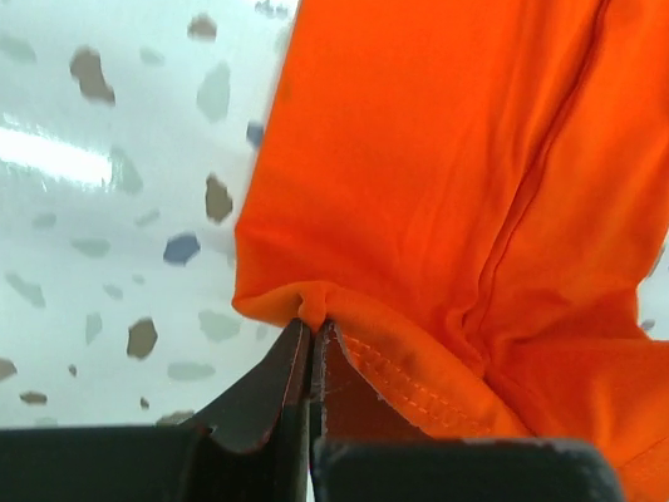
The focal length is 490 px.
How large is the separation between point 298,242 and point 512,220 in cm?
10.2

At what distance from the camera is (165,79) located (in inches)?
7.12

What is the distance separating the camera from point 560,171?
8.73 inches

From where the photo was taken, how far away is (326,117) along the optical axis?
0.197 meters

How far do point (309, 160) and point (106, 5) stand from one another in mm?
90

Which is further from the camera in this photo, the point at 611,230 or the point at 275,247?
the point at 611,230

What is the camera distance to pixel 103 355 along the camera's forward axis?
21.4cm

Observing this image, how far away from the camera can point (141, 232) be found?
19.9 centimetres

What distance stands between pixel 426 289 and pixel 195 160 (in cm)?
11.8

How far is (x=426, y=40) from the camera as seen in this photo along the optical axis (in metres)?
0.196

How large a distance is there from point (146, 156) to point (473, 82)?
0.137 meters

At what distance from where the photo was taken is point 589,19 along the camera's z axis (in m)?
0.206

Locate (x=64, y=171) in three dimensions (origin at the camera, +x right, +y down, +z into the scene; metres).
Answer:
(-0.102, -0.030, 0.184)

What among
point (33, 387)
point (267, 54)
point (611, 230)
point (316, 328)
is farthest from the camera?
point (611, 230)

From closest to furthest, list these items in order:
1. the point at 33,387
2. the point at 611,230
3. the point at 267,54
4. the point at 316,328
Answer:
1. the point at 316,328
2. the point at 267,54
3. the point at 33,387
4. the point at 611,230

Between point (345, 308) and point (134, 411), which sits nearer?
point (345, 308)

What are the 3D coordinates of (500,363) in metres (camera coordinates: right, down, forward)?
(0.081, 0.055, 0.239)

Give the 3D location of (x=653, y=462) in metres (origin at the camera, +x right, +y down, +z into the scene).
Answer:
(0.128, 0.085, 0.192)

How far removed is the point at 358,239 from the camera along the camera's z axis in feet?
0.704

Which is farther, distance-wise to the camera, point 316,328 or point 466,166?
point 466,166

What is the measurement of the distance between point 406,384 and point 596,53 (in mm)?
163

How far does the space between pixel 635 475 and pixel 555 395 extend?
0.138 ft

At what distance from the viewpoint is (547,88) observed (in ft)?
0.686
